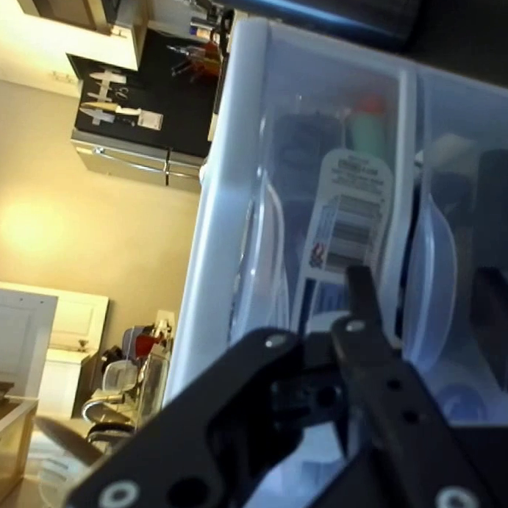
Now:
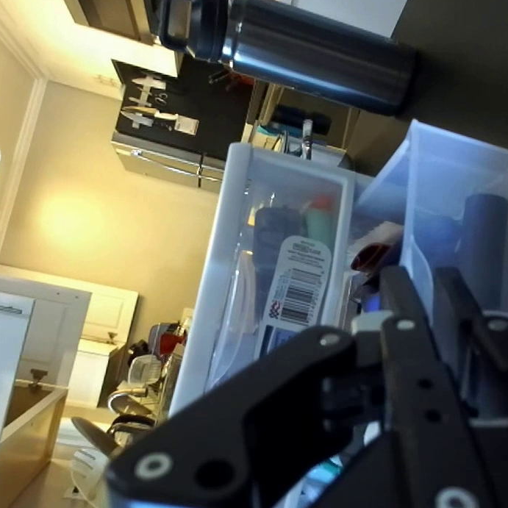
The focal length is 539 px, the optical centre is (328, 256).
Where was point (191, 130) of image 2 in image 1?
[155, 125]
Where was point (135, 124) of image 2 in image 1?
[95, 121]
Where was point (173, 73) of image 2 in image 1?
[134, 65]
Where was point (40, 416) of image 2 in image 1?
[9, 430]
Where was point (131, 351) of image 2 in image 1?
[104, 357]
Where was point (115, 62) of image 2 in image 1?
[70, 57]
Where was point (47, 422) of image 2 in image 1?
[17, 436]
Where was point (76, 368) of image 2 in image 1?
[46, 378]
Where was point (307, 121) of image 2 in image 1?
hidden
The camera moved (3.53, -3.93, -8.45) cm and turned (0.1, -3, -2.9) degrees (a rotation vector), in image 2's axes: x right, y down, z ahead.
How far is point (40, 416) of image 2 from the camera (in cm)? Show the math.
Same point in image 1: (9, 430)
Lens distortion: small
Corrected for the turn = (9, 430) rotated by (-0.1, 3, 2.9) degrees = (38, 411)
Disparity in y = 411 - 416 = -5 px, too small to triangulate
Estimated depth: about 210.8 cm
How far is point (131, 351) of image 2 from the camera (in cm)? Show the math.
Same point in image 1: (104, 357)
Lens distortion: small
Corrected for the turn = (104, 357) rotated by (-0.1, 3, 2.9) degrees = (132, 345)
Disparity in y = 345 - 351 = -6 px, too small to triangulate
Estimated depth: about 346.4 cm
